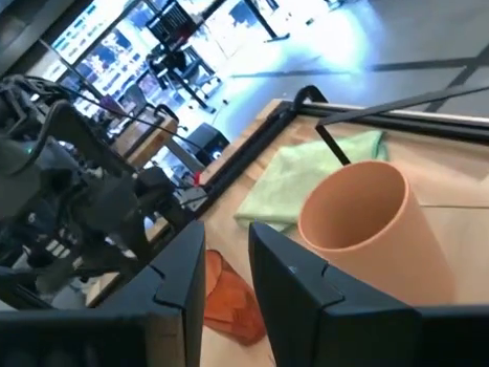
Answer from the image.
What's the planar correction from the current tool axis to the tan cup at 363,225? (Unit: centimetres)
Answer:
13.0 cm right, 8.8 cm down.
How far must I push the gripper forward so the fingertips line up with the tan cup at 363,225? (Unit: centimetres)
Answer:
16.9 cm.
